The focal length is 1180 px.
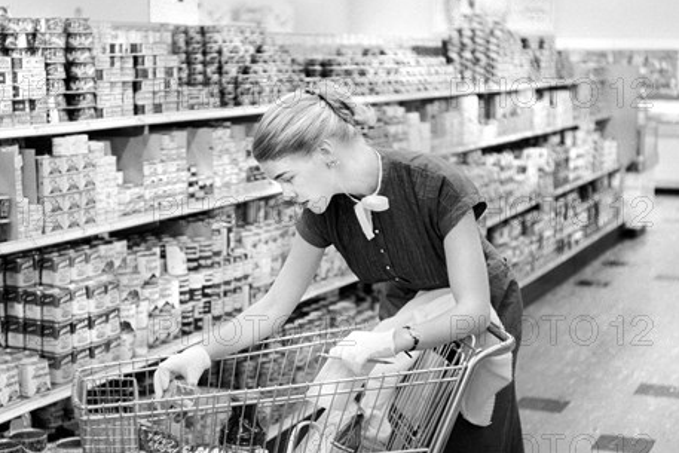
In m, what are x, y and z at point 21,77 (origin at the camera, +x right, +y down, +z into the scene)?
(-1.05, -0.49, 3.90)

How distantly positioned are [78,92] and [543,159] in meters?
5.54

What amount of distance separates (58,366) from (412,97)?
11.4 feet

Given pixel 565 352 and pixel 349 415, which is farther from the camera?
pixel 565 352

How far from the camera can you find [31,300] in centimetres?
405

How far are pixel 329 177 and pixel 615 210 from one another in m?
9.10

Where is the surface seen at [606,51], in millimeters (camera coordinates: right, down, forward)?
(3314, -2173, 14854)

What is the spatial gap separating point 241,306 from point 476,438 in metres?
2.20

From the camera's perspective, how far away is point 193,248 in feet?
16.0

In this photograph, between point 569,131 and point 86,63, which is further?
point 569,131

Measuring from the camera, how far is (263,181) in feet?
18.0

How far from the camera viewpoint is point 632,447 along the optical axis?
18.3 feet

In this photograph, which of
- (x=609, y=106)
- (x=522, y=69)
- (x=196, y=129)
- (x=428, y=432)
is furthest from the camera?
(x=609, y=106)

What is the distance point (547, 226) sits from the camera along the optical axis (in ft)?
30.6

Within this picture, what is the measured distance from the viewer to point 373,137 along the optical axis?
20.9 feet

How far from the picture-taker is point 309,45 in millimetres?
6788

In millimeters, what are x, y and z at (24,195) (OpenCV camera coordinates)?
(-1063, -106, 3963)

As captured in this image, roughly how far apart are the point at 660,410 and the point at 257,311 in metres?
3.86

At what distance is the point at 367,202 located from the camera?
110 inches

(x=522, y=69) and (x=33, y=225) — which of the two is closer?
(x=33, y=225)

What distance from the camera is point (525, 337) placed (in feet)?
25.5

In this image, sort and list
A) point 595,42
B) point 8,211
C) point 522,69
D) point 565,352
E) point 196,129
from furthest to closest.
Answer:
point 595,42 > point 522,69 > point 565,352 > point 196,129 > point 8,211

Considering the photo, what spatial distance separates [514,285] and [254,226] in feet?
7.91
